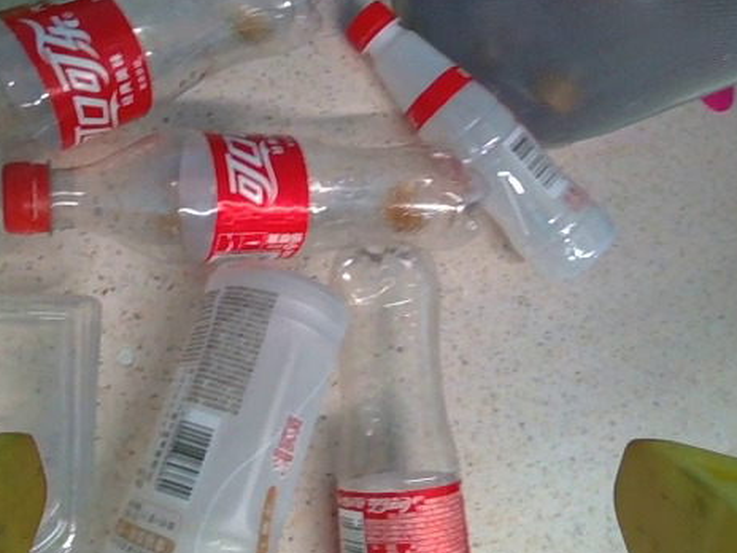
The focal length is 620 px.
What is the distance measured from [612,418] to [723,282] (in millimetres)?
189

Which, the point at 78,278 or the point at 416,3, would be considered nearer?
the point at 78,278

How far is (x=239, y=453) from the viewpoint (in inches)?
9.52

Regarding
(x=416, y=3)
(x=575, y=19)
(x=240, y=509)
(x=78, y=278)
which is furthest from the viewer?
(x=416, y=3)

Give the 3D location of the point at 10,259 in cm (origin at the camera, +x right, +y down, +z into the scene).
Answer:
(-16.1, -0.7, 26.5)

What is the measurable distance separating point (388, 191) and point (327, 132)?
7.4 cm

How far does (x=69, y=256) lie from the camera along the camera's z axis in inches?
10.98

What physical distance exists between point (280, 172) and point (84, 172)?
0.083 meters

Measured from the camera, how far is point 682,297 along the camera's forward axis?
1.674 feet

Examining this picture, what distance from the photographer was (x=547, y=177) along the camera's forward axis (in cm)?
37.0

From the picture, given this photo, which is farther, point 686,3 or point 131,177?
point 686,3

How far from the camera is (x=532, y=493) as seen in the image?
1.301ft

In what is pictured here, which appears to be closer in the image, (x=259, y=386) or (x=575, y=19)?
(x=259, y=386)

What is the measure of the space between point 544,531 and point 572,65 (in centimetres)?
27.7

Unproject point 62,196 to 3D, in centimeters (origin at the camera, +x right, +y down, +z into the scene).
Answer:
(-12.5, -3.3, 24.3)

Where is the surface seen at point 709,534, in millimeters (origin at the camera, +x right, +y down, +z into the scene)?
(40, 30, 77)

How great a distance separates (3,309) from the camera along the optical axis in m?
0.261

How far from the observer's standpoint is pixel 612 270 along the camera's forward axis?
0.473 m

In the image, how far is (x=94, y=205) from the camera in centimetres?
24.9

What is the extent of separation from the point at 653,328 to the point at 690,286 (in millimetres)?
64

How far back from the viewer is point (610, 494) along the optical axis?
0.430m

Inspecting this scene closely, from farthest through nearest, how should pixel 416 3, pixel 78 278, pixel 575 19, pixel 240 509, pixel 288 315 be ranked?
pixel 416 3
pixel 575 19
pixel 78 278
pixel 288 315
pixel 240 509
